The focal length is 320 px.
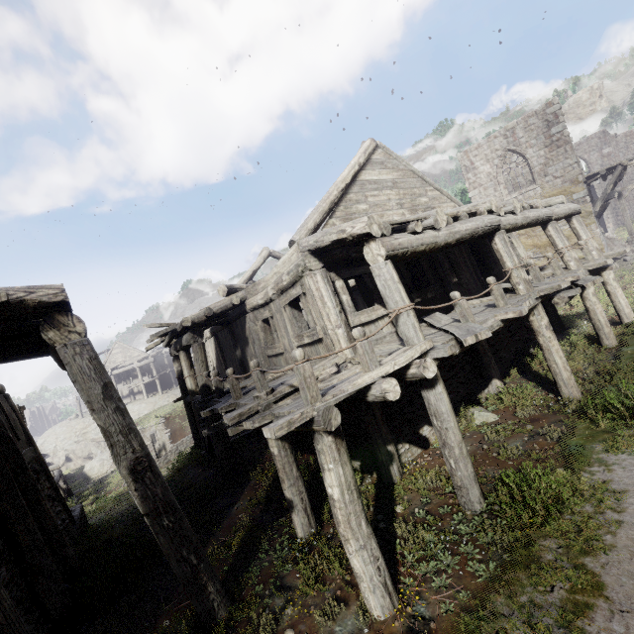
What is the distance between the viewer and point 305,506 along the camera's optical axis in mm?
6113

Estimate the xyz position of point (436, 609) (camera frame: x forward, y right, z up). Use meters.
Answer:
(3.96, 1.49, -3.66)

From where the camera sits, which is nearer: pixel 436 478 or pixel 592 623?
pixel 592 623

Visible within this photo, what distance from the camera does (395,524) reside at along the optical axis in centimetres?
546

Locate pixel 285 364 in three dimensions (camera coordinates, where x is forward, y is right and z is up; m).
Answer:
(10.05, -0.99, -1.49)

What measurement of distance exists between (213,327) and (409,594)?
13.2m

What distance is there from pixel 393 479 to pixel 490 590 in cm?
309

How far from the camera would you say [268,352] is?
10.8 metres

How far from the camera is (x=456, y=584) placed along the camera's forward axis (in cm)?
419

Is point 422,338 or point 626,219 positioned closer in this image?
point 422,338

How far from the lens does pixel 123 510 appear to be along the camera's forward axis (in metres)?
14.1

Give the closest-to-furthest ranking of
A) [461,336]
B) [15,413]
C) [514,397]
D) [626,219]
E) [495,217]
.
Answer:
1. [461,336]
2. [495,217]
3. [514,397]
4. [15,413]
5. [626,219]

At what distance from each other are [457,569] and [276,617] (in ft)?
8.72

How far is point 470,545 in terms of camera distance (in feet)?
15.4

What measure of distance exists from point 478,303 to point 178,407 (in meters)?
24.8

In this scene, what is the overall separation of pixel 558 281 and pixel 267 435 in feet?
26.7

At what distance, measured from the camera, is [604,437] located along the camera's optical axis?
19.6ft

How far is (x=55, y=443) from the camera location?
41.6 m

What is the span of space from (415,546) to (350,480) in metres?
1.95

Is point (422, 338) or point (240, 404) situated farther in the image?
point (240, 404)

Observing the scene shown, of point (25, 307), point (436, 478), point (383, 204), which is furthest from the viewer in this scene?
point (383, 204)

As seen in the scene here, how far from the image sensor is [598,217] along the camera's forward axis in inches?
865

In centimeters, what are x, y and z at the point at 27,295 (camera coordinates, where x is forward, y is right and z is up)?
(454, -415, 31)
